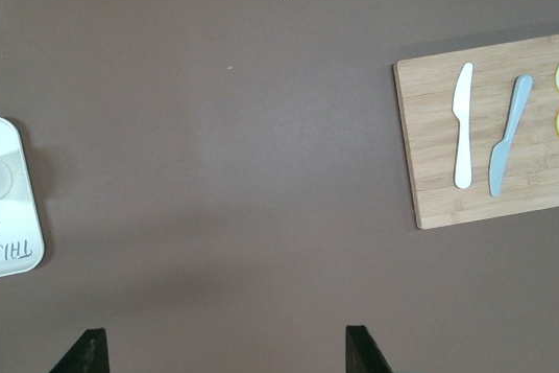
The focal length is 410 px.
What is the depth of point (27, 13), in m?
0.56
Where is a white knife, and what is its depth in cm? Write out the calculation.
Location: (463, 88)
Opposite edges: (462, 68), (462, 188)
Size in the image = 188 - 68 = 120 px
Actual size ≈ 16.8 cm
Distance from the camera = focal length * actual size / size in the image = 410 * 16.8 / 120 = 57.4 cm
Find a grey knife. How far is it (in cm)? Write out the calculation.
Location: (524, 83)
Opposite edges: (490, 191), (525, 74)
Size in the image = sqrt((525 - 490)^2 + (191 - 74)^2) = 122 px
Actual size ≈ 17.0 cm
Distance from the camera = focal length * actual size / size in the image = 410 * 17.0 / 122 = 57.1 cm
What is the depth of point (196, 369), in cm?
58.5
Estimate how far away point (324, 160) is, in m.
0.57
